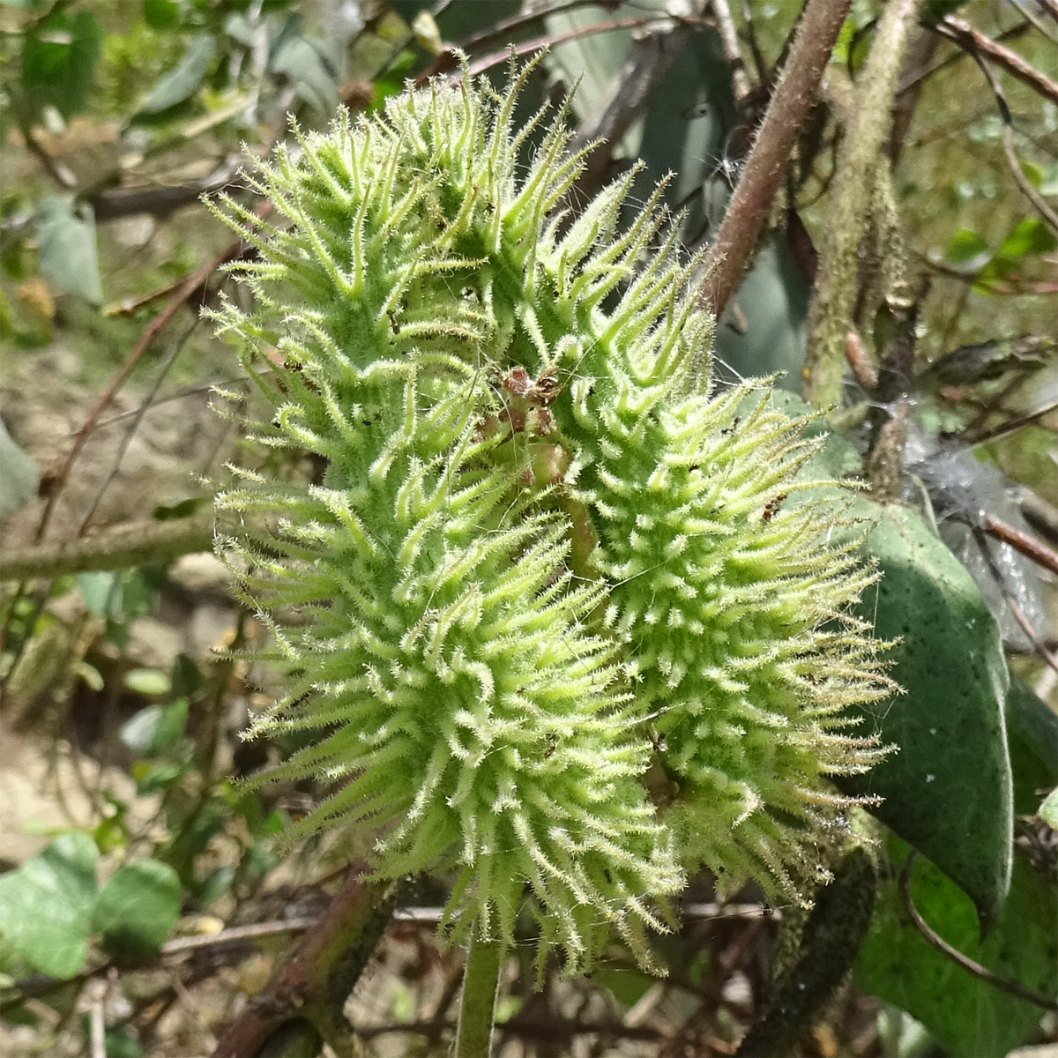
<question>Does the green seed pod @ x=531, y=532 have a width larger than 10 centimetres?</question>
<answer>nope</answer>
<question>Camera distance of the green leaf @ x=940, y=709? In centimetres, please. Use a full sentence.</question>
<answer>In this image, the depth of the green leaf @ x=940, y=709 is roughly 14.8 centimetres.</answer>
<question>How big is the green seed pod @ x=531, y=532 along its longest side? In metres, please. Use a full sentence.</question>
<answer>Measured end to end, the green seed pod @ x=531, y=532 is approximately 0.071 metres.</answer>
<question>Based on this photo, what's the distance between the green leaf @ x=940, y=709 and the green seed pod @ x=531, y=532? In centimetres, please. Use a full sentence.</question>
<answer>The vector from the green leaf @ x=940, y=709 to the green seed pod @ x=531, y=532 has a length of 4.2 centimetres.</answer>
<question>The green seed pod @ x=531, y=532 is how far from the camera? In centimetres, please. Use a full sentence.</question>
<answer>The green seed pod @ x=531, y=532 sits 13.3 centimetres from the camera.</answer>
